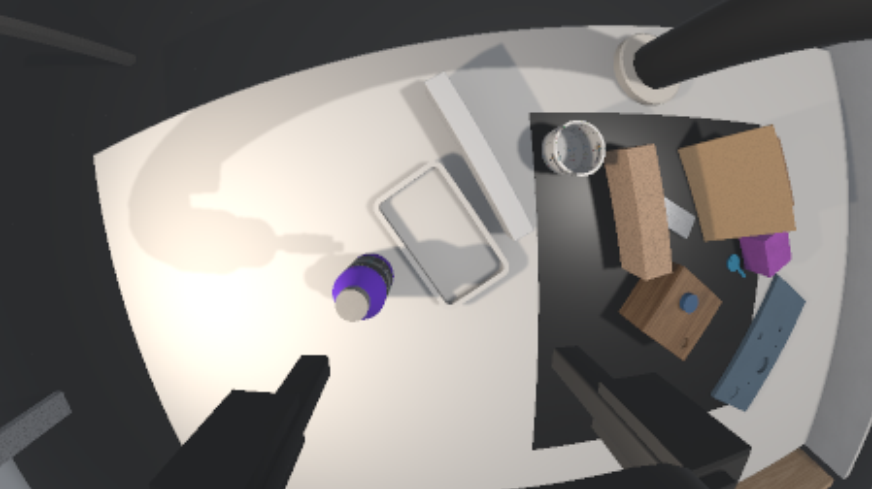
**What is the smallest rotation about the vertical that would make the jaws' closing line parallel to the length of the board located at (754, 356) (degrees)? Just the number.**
64

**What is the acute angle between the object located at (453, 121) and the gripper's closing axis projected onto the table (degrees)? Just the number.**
61

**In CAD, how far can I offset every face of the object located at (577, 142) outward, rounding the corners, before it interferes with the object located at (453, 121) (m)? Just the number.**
0.053

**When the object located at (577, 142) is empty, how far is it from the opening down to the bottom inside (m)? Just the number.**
0.051

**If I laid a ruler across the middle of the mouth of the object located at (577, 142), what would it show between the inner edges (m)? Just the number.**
0.051

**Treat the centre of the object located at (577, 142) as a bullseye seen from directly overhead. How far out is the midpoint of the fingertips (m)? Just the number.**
0.178

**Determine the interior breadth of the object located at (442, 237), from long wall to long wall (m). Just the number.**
0.076

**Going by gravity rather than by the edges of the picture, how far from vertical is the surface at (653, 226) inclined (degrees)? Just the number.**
90

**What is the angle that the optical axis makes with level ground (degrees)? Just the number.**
80

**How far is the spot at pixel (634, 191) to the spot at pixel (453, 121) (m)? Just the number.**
0.197

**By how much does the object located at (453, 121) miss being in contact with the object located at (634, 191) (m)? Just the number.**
0.113

